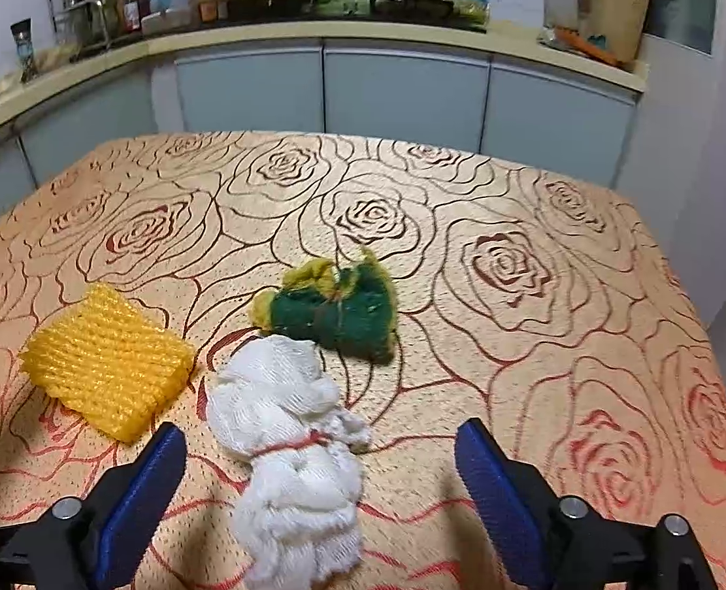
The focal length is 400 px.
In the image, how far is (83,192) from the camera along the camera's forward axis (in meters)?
0.328

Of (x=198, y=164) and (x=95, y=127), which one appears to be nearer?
(x=198, y=164)

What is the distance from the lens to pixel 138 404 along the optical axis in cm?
14.4

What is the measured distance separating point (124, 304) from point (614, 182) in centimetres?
109.1

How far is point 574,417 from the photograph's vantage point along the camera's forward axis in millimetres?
167

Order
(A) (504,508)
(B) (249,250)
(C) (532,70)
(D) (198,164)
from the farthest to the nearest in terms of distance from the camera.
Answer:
(C) (532,70) → (D) (198,164) → (B) (249,250) → (A) (504,508)

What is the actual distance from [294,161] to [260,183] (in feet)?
0.171

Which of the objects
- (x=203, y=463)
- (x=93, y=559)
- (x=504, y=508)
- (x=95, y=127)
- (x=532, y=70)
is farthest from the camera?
(x=532, y=70)

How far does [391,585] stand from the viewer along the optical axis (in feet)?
0.370

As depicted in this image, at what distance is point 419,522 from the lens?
0.430 feet

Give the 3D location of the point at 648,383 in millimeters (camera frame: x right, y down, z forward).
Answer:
(163, 45, 181)

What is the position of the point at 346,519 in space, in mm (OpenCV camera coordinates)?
(-4, 68, 110)

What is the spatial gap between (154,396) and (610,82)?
103.8 cm

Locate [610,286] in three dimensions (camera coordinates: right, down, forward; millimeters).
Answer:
(173, -9, 242)

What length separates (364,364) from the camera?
18.6cm

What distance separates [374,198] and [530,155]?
0.742 metres

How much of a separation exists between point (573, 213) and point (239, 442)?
32.4cm

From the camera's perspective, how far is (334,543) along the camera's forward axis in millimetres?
104

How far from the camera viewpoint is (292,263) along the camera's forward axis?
241 millimetres

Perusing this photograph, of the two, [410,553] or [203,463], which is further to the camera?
[203,463]

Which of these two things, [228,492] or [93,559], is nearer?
[93,559]

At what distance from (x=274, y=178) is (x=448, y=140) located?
2.198 feet

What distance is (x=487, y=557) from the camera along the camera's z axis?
120 mm
